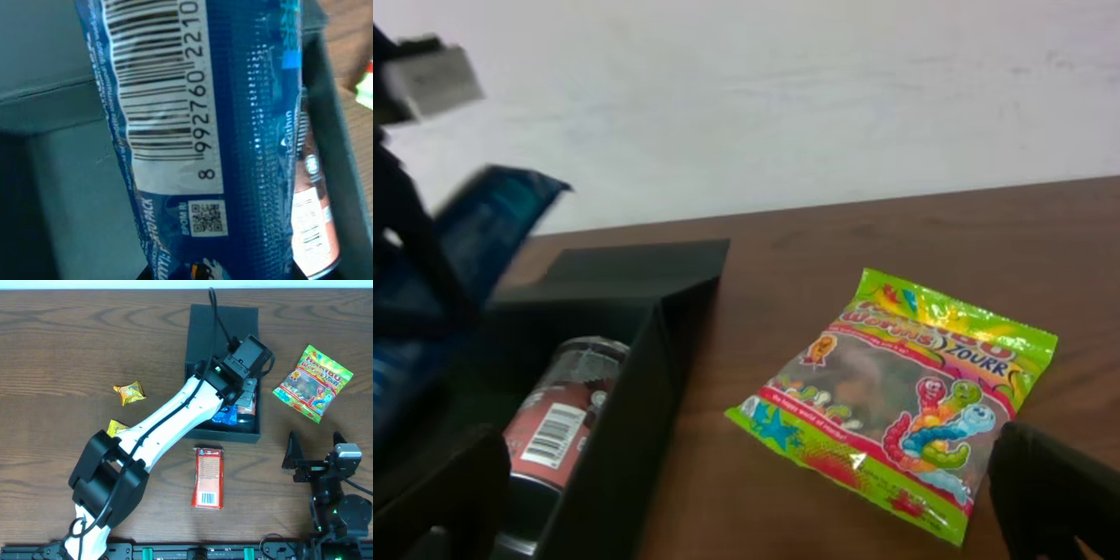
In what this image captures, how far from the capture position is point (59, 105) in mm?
171

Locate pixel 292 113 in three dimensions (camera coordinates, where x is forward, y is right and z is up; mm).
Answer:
(52, 20, 5)

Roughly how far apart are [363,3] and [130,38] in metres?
0.245

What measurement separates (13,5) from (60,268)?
0.551 feet

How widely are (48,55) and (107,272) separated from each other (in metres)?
0.153

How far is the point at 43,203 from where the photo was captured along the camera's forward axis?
8.47 inches

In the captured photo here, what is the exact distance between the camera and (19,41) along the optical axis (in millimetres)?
156

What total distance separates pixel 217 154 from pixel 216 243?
0.63 inches

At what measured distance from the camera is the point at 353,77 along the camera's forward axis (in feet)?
0.708

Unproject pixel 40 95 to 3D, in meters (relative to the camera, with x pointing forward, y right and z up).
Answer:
(0.151, -0.070, 0.021)

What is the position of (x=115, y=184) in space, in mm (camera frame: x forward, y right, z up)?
(220, -51, -33)

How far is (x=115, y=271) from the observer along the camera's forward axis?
216 mm

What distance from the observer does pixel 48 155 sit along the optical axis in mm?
223

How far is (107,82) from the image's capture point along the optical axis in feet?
0.175

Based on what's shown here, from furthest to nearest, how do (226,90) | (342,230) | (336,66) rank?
1. (336,66)
2. (342,230)
3. (226,90)

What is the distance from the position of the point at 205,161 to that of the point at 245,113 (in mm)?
10

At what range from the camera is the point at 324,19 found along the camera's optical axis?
0.454ft

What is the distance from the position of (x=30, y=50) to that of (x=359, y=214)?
182 mm

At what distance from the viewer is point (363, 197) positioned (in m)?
0.133

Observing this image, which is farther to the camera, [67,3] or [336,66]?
[336,66]

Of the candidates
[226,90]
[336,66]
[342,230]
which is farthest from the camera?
[336,66]

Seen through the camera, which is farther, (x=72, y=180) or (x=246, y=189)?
(x=72, y=180)

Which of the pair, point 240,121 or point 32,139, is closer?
point 240,121
